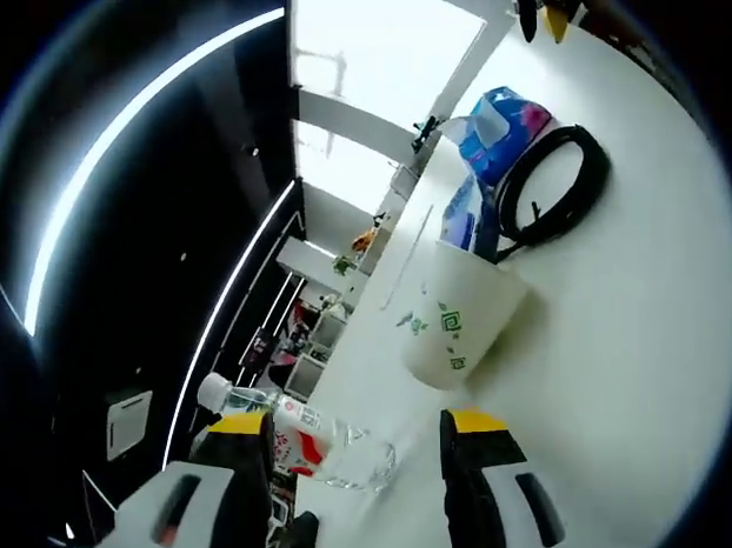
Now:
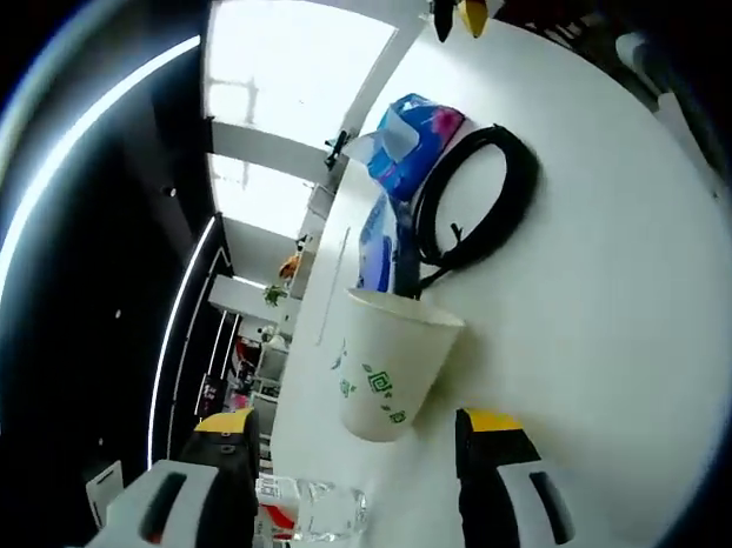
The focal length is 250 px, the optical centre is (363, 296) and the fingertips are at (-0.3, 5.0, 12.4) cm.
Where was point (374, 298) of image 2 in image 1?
[458, 248]
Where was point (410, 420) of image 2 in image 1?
[467, 372]
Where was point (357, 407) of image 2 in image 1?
[424, 345]
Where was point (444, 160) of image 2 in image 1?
[530, 152]
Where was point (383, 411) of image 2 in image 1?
[447, 352]
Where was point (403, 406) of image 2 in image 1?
[465, 352]
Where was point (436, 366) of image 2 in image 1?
[501, 321]
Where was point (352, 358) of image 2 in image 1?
[430, 296]
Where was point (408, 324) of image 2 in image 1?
[485, 268]
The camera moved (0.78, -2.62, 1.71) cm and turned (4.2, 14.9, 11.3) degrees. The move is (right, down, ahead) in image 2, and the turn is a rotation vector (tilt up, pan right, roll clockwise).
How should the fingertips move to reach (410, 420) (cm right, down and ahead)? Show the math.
Same point in image 1: (467, 372)
Lens distortion: too large to triangulate
Depth by eye ≈ 13.9 cm
Right of the camera ≈ 2.9 cm
Down from the camera ≈ 7.7 cm
From the fingertips = (right, down, depth) - fingertips = (2.9, 7.7, 13.9) - (-0.3, 5.0, 12.4) = (3.2, 2.7, 1.5) cm
Is that point where the fingertips would close? no
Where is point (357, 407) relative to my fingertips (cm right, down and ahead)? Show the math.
Same point in image 1: (424, 345)
Lens distortion: too large to triangulate
Depth by eye ≈ 14.0 cm
Right of the camera ≈ -0.4 cm
Down from the camera ≈ 6.7 cm
From the fingertips = (right, down, depth) - fingertips = (-0.4, 6.7, 14.0) - (-0.3, 5.0, 12.4) = (-0.1, 1.7, 1.6) cm
Is that point where the fingertips would close? no
